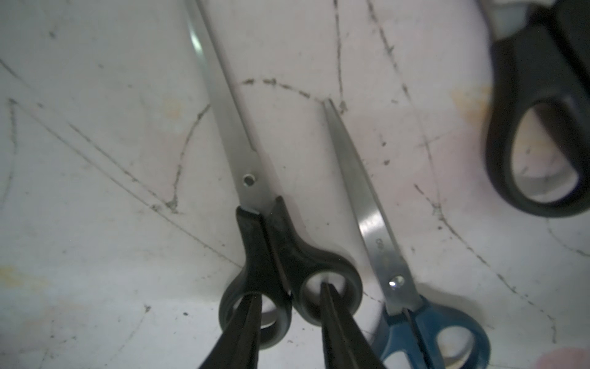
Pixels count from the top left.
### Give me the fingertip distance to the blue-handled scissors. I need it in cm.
Approx. 5.8 cm

